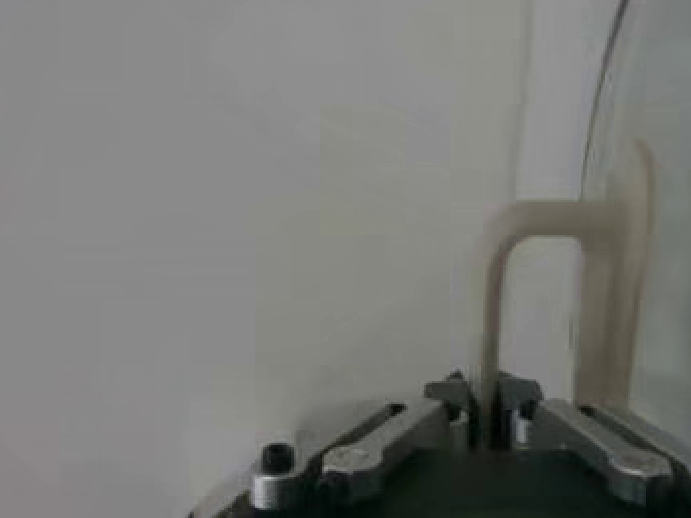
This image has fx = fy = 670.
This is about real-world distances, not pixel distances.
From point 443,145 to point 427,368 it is 21.5 cm.
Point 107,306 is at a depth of 64.7 cm.
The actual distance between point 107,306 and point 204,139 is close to 18.4 cm.
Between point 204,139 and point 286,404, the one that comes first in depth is point 204,139.
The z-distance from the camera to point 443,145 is 56.0 cm.
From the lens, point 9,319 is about 65.9 cm away.
